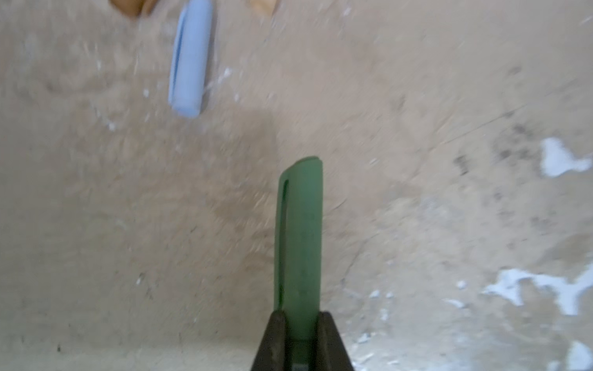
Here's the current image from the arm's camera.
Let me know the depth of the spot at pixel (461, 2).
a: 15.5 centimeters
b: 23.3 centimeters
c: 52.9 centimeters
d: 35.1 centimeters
a: 15.5 centimeters
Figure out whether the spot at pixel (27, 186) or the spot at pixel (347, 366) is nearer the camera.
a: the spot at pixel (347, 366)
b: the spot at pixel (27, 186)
a: the spot at pixel (347, 366)
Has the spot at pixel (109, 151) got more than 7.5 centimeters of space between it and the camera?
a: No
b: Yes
b: Yes
